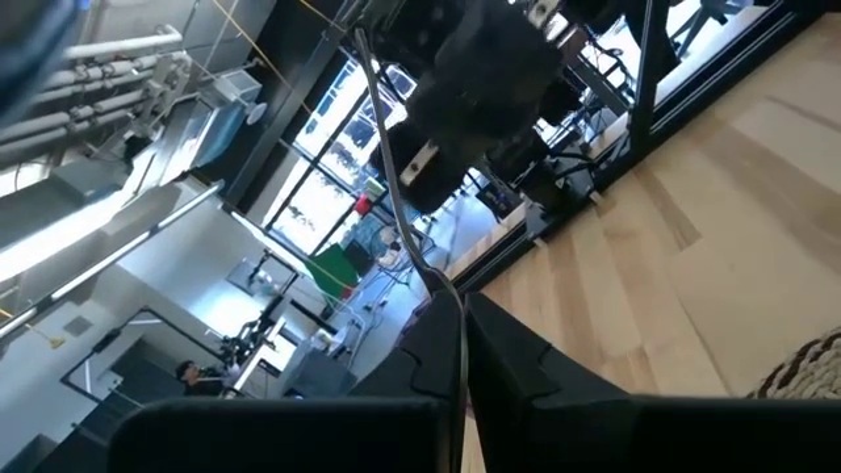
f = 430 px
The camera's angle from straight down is 78°.
